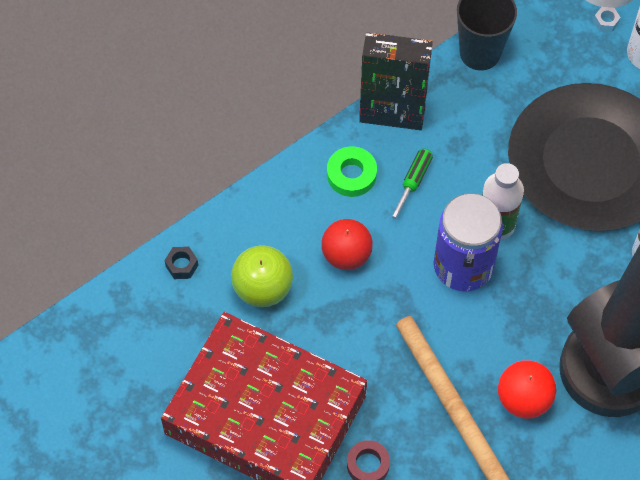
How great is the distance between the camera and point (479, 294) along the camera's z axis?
2180 mm

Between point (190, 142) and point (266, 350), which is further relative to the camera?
point (190, 142)

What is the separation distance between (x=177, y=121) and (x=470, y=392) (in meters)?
1.377

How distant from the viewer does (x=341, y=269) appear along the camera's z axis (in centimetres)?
217.3

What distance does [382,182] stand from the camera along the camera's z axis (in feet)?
7.399

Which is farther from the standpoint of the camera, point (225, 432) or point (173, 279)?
point (173, 279)

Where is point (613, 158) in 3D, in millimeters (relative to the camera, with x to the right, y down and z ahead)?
(410, -114, 2268)

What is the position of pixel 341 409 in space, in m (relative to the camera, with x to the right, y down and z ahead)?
(0.027, 0.213, 2.041)

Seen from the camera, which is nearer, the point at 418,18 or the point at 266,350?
the point at 266,350

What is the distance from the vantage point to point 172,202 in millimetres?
3244

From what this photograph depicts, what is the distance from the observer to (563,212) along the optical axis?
222.1 cm

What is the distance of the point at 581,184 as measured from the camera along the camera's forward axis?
225.0 centimetres

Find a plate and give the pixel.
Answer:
(581, 155)

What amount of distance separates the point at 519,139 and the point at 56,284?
1215 millimetres

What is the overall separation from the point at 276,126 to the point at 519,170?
1.142 metres

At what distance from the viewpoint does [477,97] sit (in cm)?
231.7

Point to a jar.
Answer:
(467, 242)

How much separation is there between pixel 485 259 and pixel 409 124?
276 mm

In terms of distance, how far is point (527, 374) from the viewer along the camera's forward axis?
2056mm
